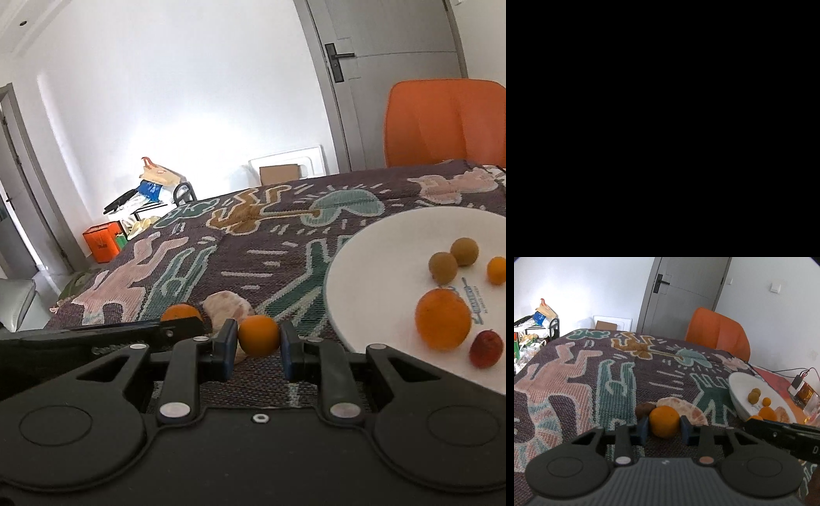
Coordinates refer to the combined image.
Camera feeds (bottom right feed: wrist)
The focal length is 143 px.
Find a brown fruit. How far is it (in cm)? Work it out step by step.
Position in the image: (646, 409)
Edge pixels: (635, 413), (655, 404)
Size in pixels = √((655 - 635)² + (413 - 404)²) = 22 px
Physical size ≈ 3.0 cm
Distance from the camera = focal length · physical size / size in pixels = 143 · 3.0 / 22 = 19.5 cm
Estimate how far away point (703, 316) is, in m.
0.707
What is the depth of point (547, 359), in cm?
22.0
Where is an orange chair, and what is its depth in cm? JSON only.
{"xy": [718, 334], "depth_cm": 79.5}
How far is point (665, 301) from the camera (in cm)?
143.1
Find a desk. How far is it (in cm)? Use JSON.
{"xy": [571, 376], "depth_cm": 20.6}
